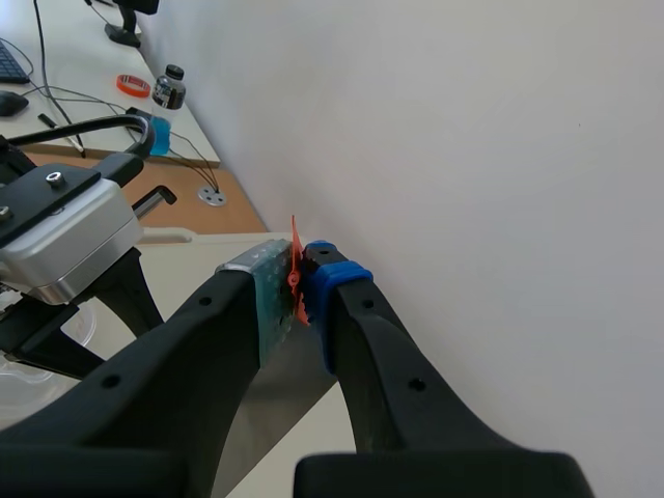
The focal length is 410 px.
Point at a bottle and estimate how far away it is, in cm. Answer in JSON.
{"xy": [169, 90], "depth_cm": 92.4}
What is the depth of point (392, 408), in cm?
6.1
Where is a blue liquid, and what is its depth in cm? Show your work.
Position in the image: (164, 123)
Opposite edges: (160, 117), (160, 155)
Apparent size = 155 - 117 = 38 px
True size ≈ 9.2 cm
Distance = focal length × true size / apparent size = 410 × 9.2 / 38 = 99.3 cm
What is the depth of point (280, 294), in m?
0.121
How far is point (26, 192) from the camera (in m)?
0.164
